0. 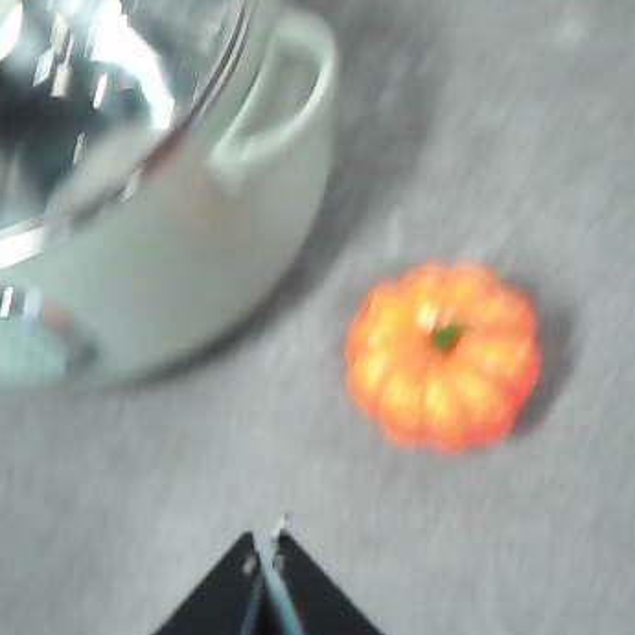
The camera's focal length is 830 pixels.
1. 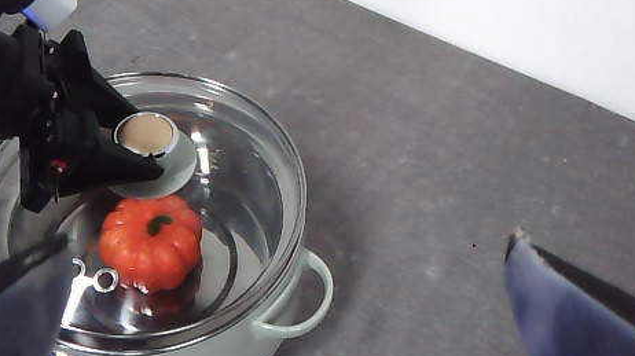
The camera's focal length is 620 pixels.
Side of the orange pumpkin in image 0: right.
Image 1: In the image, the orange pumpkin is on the left.
